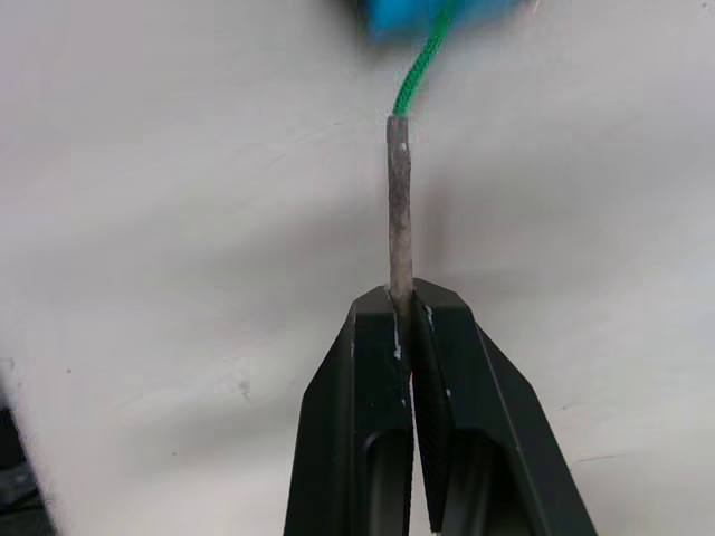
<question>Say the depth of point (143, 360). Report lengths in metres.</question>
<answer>Roughly 0.10 metres.</answer>
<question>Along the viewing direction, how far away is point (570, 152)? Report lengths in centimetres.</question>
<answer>It's about 10 centimetres away.</answer>
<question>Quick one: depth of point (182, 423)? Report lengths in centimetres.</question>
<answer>Roughly 10 centimetres.</answer>
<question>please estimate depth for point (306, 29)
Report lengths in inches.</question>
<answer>Around 4 inches.</answer>
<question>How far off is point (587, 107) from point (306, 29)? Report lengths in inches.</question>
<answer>About 3 inches.</answer>
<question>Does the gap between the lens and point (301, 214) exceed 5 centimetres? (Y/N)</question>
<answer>Y</answer>
